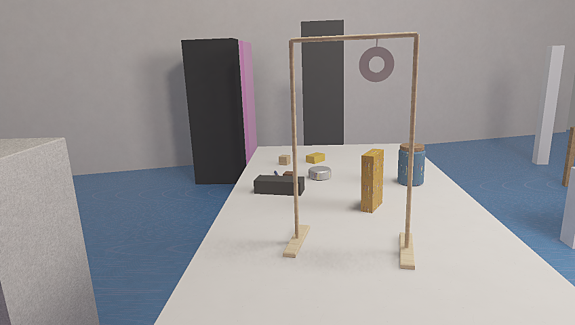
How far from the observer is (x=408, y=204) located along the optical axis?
86.3cm

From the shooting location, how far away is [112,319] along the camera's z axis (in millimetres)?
1861

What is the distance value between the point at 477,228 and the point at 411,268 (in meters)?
0.29

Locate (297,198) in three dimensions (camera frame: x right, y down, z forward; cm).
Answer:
(2.3, 8.6, 93.1)

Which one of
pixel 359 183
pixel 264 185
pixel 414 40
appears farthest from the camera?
pixel 359 183

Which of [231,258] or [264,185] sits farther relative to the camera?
[264,185]

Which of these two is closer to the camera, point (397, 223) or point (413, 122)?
point (413, 122)

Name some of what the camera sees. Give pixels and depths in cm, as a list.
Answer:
- box (277, 185): 129.1 cm
- can (319, 172): 142.3 cm

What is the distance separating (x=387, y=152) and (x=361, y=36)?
1.09 m

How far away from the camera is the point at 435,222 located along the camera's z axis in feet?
3.44

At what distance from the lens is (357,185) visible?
137.1 centimetres

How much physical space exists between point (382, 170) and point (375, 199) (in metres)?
0.09

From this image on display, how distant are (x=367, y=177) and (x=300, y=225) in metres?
0.24

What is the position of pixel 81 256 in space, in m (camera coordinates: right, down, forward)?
(-0.845, 0.388, 1.614)

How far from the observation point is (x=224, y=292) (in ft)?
2.52

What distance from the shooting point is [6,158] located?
122.6 centimetres

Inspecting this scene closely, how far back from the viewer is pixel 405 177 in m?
1.33

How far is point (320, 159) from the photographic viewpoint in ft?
5.52
